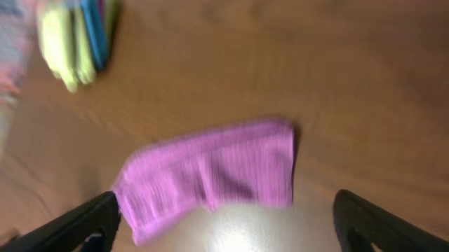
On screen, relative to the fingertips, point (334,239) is lower.
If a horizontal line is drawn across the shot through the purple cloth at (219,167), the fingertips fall below it.
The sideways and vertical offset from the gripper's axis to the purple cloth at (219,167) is 0.2 inches to the left and 4.7 inches down.
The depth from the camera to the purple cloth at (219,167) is 12.8 inches.
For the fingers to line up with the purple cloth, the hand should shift 0.2 inches to the left.
